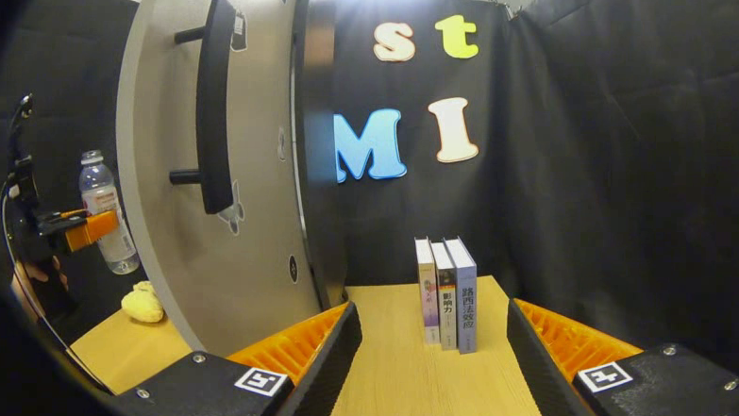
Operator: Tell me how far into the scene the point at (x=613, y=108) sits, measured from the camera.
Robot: 57.9 cm
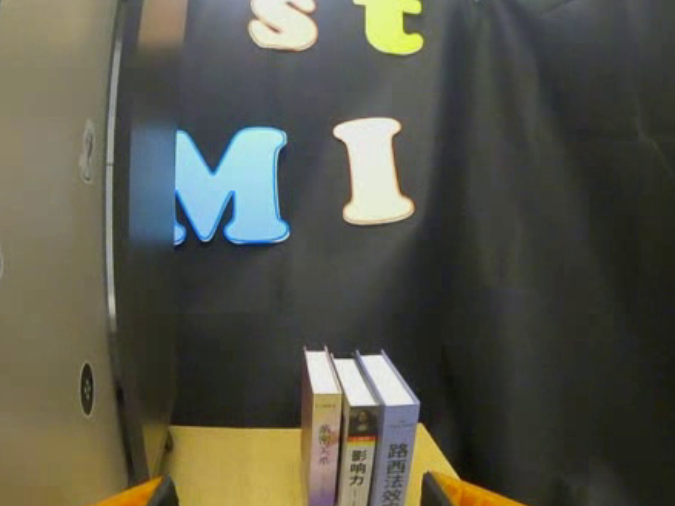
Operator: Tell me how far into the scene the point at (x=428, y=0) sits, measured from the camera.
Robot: 126.7 cm
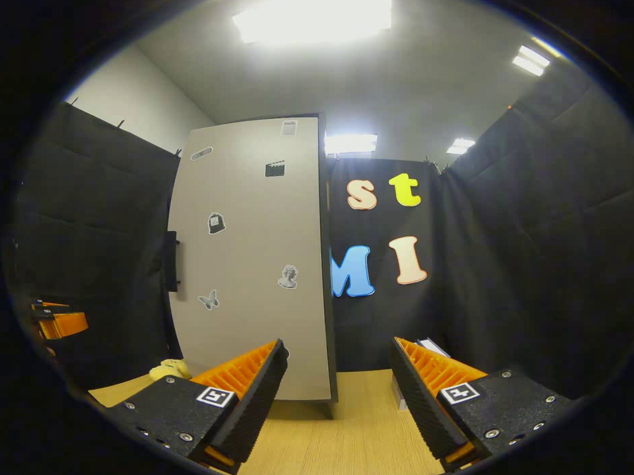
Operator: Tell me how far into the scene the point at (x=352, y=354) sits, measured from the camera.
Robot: 91.5 cm
